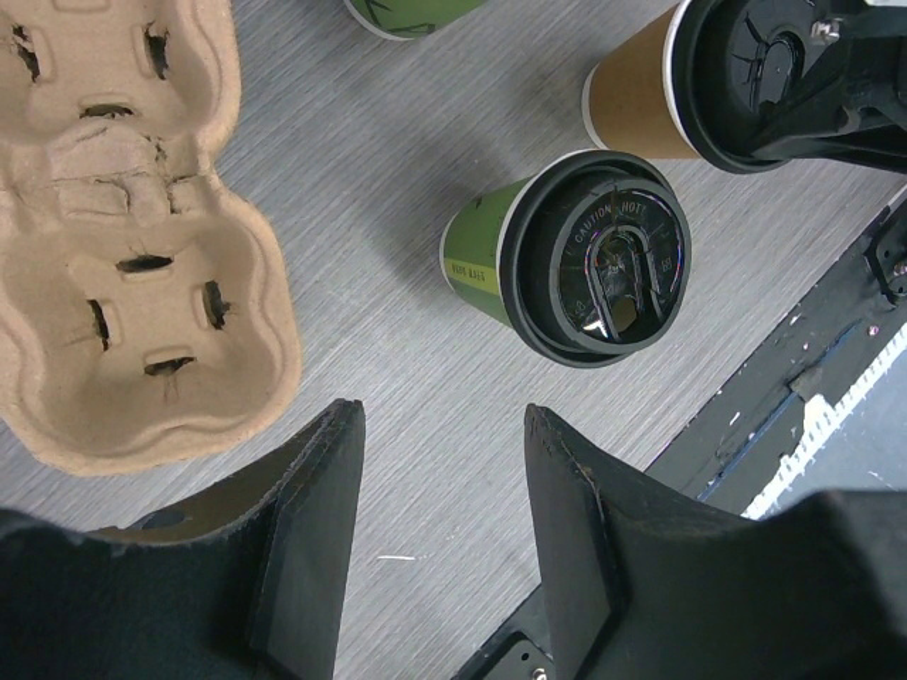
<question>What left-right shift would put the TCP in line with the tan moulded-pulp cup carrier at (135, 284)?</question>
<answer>Left 13.2 cm.</answer>
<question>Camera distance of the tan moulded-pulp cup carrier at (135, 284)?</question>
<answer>23.5 cm.</answer>
